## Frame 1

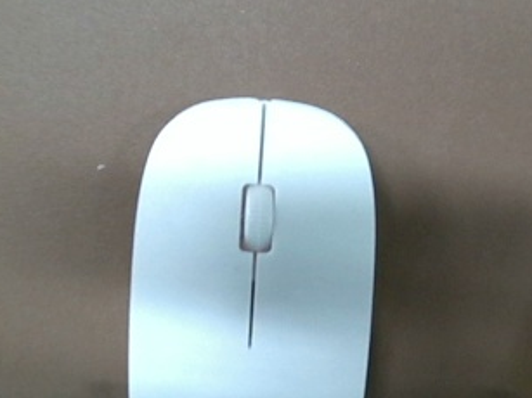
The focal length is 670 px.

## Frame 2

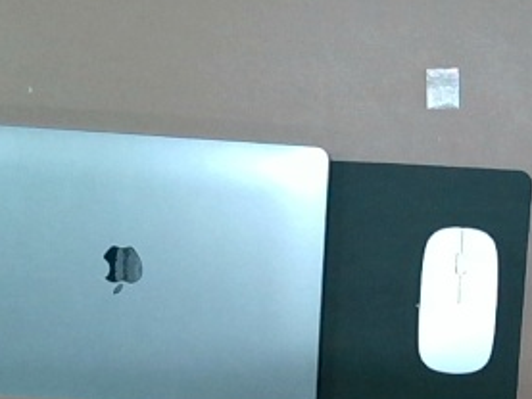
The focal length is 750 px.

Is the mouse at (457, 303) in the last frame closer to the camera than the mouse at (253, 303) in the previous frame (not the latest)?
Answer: No
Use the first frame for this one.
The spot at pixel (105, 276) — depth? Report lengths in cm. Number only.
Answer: 18.2
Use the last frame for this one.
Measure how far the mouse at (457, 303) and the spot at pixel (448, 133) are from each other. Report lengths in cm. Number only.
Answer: 12.9
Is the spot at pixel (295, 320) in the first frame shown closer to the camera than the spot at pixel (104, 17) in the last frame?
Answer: Yes
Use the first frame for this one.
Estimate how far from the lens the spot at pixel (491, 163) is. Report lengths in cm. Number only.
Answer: 17.3
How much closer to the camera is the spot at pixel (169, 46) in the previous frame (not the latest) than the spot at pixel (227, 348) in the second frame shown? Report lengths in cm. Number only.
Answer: 40.7
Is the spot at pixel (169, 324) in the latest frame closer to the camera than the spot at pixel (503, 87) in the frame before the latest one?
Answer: No
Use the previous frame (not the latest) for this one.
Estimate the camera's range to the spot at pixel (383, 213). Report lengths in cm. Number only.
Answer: 17.7
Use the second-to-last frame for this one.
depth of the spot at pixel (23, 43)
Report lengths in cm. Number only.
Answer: 16.8
